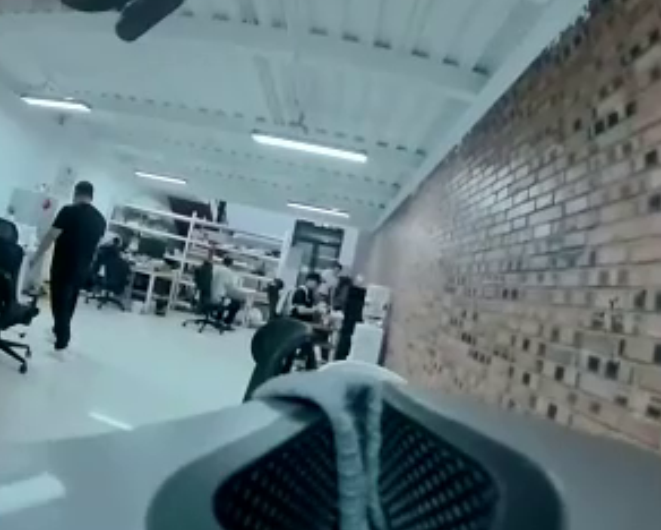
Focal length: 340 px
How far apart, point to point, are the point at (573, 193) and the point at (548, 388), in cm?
About 66.3 centimetres.
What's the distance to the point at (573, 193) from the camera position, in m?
Depth: 0.974 metres.
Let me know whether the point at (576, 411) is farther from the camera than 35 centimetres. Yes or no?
yes
